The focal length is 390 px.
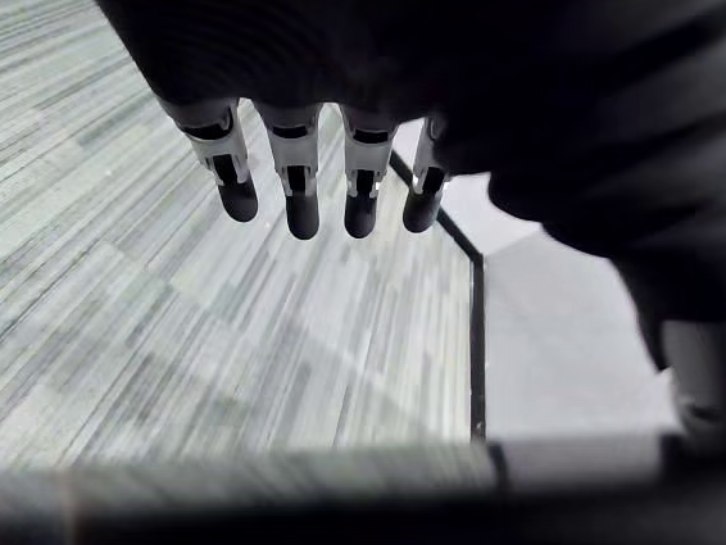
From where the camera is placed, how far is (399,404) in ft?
2.67

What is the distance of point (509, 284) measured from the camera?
4.716 feet

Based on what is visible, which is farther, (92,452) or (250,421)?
(250,421)

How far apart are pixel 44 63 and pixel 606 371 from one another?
1289mm

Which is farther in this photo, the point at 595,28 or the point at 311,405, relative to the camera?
the point at 311,405

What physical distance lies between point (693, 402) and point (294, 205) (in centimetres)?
16.5

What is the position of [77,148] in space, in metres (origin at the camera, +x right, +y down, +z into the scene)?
(-0.415, -0.180, 0.592)

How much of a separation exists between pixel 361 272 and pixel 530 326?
655mm

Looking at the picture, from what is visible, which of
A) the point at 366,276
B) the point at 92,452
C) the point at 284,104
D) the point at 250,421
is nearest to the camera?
the point at 284,104

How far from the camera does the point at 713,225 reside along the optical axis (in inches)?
2.89

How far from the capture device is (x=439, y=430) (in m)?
0.86

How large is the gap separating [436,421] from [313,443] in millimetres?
357

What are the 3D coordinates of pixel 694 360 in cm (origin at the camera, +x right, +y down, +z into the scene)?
(9.8, 2.6, 11.0)

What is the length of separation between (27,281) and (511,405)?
1.09 metres

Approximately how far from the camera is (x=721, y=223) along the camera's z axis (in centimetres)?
7.2

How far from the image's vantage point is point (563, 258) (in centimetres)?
132.7

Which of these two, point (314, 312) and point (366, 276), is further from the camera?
point (366, 276)

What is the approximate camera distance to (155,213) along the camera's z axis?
626 mm

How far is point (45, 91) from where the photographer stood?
597 millimetres

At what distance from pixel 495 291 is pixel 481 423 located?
584mm

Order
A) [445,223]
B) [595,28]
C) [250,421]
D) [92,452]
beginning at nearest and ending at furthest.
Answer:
[595,28] → [92,452] → [250,421] → [445,223]

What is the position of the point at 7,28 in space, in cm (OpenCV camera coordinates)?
(-52.2, -35.7, 59.8)

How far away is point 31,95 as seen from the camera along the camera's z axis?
22.83 inches
